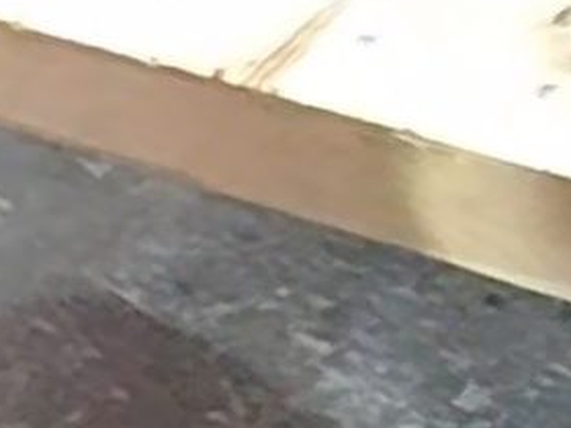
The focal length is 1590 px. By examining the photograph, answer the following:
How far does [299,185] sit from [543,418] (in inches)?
16.00

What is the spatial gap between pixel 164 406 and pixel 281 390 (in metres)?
0.084

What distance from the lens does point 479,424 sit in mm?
1094

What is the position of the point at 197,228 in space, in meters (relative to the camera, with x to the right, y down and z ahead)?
(-0.070, 0.012, 1.291)

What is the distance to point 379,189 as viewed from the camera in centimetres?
72.1

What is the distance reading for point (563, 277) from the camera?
0.679 m

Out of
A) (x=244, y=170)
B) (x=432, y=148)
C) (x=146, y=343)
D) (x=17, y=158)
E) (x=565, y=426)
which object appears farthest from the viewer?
(x=17, y=158)

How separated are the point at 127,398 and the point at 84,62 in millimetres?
423

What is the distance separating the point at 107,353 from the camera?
47.05 inches

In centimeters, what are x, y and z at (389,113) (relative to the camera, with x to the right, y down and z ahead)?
(4.7, -4.5, 71.3)

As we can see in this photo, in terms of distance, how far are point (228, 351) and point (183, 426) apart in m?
0.080

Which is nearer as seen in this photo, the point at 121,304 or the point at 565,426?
the point at 565,426

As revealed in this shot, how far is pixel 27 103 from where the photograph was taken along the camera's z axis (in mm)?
829

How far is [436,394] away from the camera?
3.673 feet

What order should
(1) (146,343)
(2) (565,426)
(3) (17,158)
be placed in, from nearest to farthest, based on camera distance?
(2) (565,426), (1) (146,343), (3) (17,158)

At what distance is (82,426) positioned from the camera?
1.133 meters

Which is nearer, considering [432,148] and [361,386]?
[432,148]

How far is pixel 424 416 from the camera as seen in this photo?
1106mm

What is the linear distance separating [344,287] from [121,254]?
0.185 meters

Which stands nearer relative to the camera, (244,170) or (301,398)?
(244,170)

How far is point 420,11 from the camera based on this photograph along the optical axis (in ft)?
2.488

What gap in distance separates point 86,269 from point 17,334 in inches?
3.39

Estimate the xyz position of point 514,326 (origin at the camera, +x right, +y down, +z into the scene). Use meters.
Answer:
(0.168, 0.082, 1.153)
